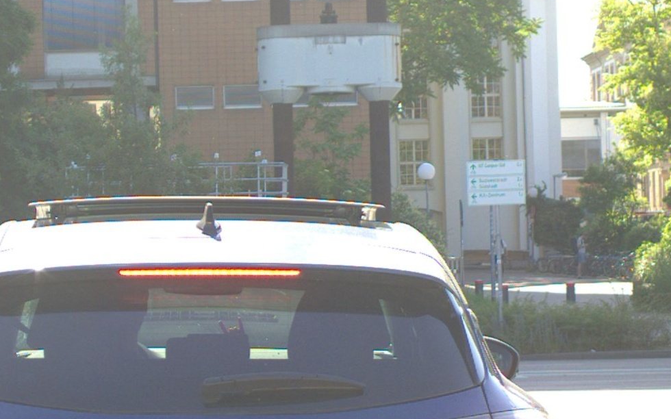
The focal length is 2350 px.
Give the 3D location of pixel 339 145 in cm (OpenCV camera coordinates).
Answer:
(12, -180, 6659)

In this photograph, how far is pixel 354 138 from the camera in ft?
227

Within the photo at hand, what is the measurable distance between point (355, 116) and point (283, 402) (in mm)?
63973

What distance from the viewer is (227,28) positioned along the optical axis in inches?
3134

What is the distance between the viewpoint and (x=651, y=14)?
79254mm

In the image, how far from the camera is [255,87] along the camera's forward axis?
7973 cm

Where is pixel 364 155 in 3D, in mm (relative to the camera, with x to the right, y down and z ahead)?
(829, -1531, 66611)

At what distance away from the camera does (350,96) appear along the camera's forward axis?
67815mm

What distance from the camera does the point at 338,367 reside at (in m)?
4.92

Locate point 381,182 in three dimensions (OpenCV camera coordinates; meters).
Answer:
(1.31, -0.76, 67.36)

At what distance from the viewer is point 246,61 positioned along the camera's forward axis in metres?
79.6

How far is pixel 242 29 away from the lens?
7961 cm

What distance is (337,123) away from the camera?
226ft

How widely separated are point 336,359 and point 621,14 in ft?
248
